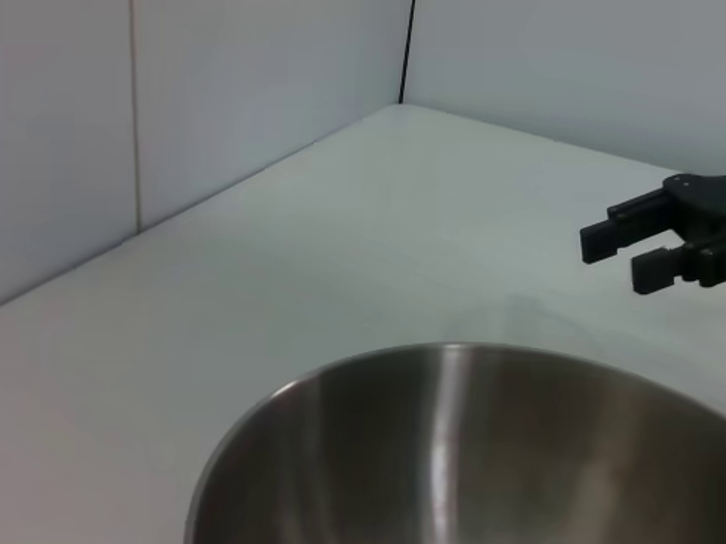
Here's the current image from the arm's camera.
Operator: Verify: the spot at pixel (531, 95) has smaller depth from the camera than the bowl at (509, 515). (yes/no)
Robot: no
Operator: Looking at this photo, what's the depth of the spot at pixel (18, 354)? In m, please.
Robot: about 0.488 metres
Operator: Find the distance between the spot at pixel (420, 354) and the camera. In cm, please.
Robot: about 36.7 centimetres
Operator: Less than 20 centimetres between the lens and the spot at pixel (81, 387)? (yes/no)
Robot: no
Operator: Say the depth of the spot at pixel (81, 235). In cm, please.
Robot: about 56.9 centimetres
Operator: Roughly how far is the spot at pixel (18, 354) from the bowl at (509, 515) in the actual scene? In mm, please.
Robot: about 279 millimetres
